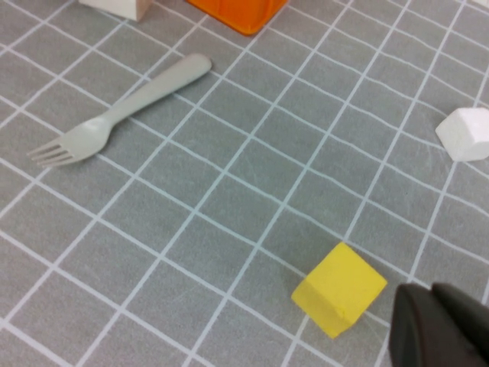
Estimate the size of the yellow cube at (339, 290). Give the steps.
Real span ~ 4.5 cm
Edge pixels: (311, 318), (367, 263)
Apparent span = sqrt((367 - 311)**2 + (318 - 263)**2) = 78 px
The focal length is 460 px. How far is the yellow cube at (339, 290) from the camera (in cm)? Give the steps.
Distance = focal length * real span / apparent span = 460 * 4.5 / 78 = 26.5 cm
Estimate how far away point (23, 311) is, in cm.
24.7
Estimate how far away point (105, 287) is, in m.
0.26
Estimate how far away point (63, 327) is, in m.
0.25
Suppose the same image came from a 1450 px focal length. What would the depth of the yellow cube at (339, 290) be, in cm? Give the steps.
Distance = focal length * real span / apparent span = 1450 * 4.5 / 78 = 83.7 cm
